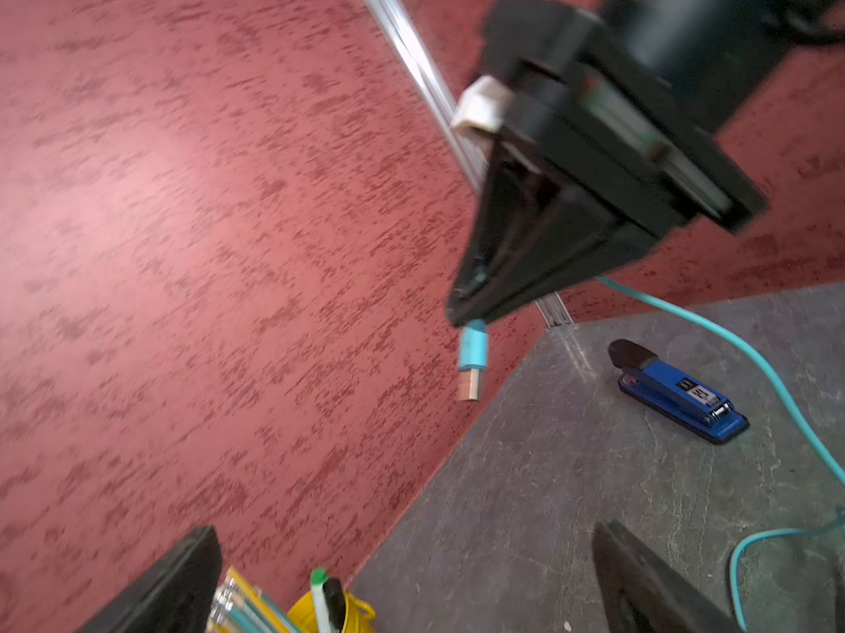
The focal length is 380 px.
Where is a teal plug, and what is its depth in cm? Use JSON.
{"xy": [474, 334], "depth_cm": 16.8}
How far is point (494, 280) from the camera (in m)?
0.148
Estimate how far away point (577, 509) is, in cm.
39.2
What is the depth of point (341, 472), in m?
0.539
